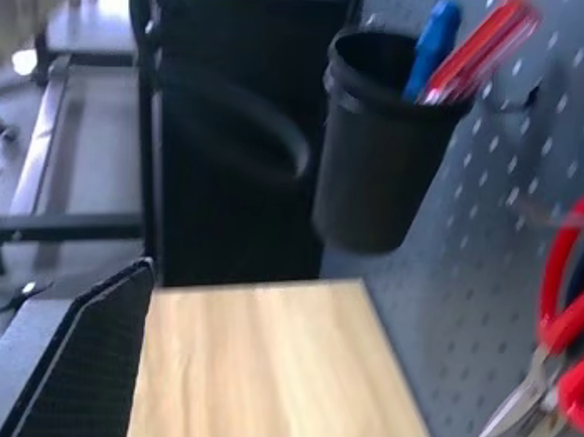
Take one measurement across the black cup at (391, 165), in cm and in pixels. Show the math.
Actual size ≈ 12.7 cm
Opposite edges: (384, 253), (403, 35)
Size in the image = sqrt((403 - 384)^2 + (253 - 35)^2) = 219 px
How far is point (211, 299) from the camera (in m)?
0.575
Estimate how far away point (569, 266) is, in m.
0.287
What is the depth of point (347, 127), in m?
0.346
